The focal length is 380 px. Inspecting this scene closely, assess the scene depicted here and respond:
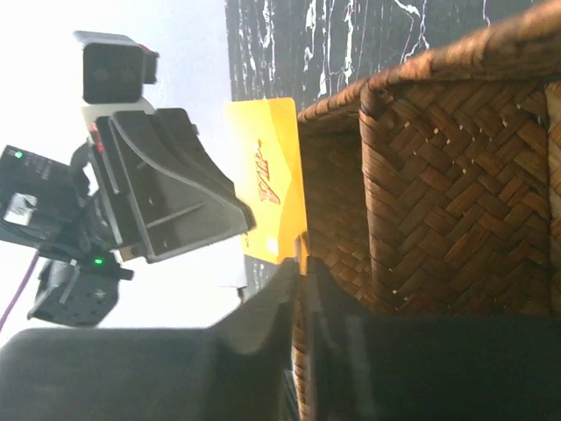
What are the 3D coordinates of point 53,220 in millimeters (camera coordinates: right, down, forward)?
(-169, 8, 294)

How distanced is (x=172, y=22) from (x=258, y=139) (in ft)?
2.02

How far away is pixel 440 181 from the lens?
12.3 cm

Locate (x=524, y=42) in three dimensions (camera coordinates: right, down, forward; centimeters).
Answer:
(4.4, -3.0, 6.5)

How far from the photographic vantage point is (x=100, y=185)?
0.26m

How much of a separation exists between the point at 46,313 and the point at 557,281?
378 mm

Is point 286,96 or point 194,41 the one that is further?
point 194,41

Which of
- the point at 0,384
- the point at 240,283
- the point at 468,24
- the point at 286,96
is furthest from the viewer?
the point at 240,283

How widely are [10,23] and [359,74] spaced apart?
64.4cm

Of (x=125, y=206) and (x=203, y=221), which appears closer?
(x=203, y=221)

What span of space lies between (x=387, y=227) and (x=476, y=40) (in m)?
0.06

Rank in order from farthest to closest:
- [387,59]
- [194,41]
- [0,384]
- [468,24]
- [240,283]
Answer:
[240,283]
[194,41]
[387,59]
[468,24]
[0,384]

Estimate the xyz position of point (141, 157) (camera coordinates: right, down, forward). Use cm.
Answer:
(-8.5, -3.2, 23.9)

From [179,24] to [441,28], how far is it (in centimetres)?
62.9

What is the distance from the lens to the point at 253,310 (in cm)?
9.2

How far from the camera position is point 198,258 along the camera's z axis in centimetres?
86.1

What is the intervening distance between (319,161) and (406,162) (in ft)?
0.35

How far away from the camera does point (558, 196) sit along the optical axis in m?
0.13

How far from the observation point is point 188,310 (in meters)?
0.89

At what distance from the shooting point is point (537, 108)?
13.2 centimetres

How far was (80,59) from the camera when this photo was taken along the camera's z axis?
24.7cm

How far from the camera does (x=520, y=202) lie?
0.13m
